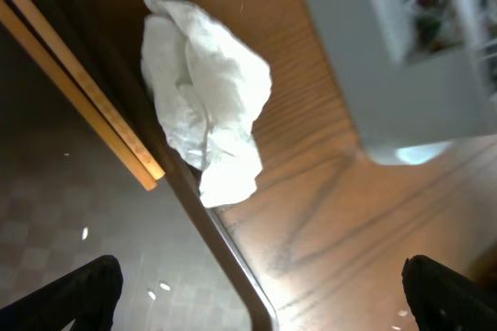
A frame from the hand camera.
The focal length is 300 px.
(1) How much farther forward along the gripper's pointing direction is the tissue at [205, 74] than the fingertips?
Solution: 9.9 centimeters or so.
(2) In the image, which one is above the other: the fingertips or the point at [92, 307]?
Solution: The fingertips appear above the point at [92, 307] in the image.
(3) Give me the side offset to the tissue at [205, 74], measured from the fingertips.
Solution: Looks like 3.2 centimeters left.
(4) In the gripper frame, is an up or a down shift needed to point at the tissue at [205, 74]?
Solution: You'd move up.
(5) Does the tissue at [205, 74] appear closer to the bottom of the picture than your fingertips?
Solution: No.
